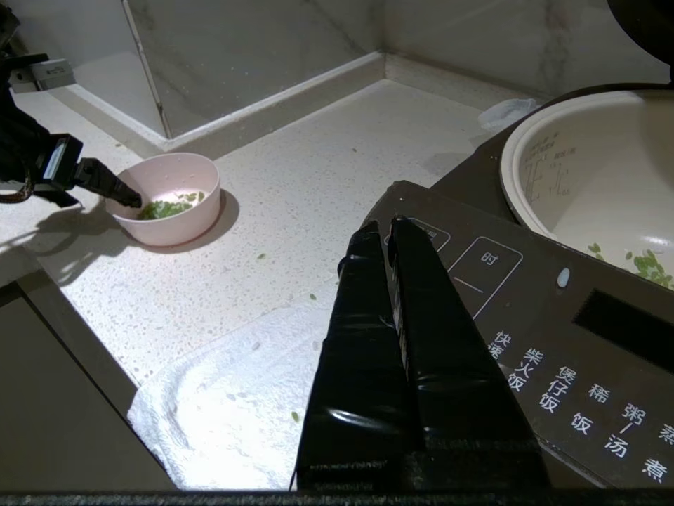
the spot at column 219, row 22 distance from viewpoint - 53.5cm.
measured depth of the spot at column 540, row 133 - 29.0cm.
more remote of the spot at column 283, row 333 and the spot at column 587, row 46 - The spot at column 587, row 46.
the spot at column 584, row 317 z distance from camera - 14.0cm.
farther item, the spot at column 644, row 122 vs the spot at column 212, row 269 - The spot at column 212, row 269.
